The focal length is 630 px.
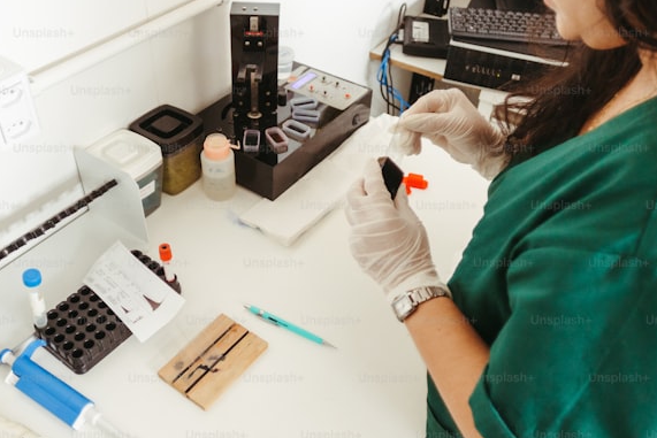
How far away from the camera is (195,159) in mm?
1260

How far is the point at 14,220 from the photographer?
3.48ft

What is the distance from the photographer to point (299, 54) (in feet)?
5.40

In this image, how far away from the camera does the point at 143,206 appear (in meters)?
1.13

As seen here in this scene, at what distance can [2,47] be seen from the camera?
2.98ft

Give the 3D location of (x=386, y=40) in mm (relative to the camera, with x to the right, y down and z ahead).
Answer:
(178, -566, 2037)

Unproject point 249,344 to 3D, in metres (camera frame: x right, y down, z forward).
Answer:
(-0.13, 0.20, 1.00)

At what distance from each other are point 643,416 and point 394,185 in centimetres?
56

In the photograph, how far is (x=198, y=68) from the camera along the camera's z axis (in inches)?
52.0

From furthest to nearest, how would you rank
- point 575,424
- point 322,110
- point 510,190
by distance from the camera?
point 322,110
point 510,190
point 575,424

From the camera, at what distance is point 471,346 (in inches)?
30.7

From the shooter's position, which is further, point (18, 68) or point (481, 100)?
point (481, 100)

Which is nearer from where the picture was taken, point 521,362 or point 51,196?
point 521,362

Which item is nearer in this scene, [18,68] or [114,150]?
[18,68]

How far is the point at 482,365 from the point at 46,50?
31.3 inches

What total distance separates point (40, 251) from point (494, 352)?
80 cm

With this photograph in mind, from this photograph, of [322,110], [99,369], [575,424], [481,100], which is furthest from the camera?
[481,100]

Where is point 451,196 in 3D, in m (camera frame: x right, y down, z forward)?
(0.25, -0.05, 1.33)

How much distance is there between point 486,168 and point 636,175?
2.14ft

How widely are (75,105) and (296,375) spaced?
0.60 metres

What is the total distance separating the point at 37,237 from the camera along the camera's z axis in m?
1.06

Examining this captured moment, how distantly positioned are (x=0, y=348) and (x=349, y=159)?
773 mm

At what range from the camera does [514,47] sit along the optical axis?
1.72 metres
